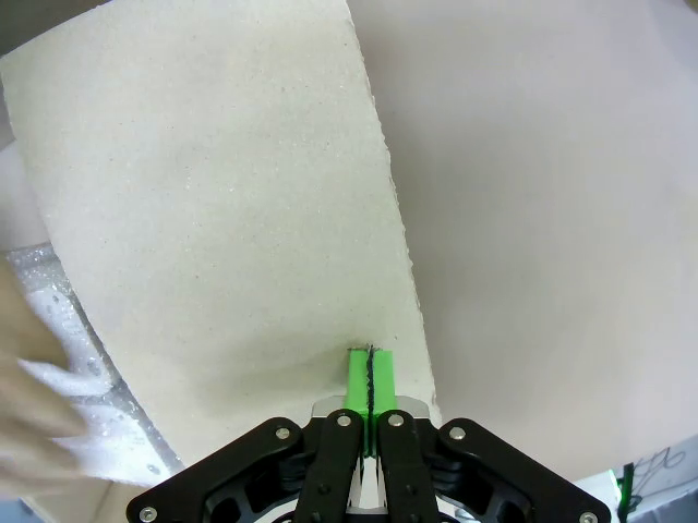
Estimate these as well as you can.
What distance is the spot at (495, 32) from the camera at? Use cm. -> Roughly 16.2 cm.
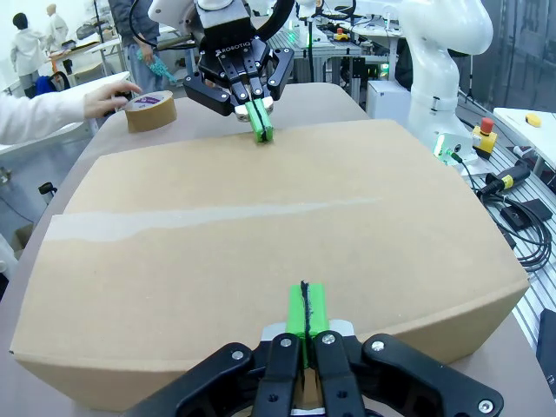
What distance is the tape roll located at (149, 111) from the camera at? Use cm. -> Roughly 58.6 cm.
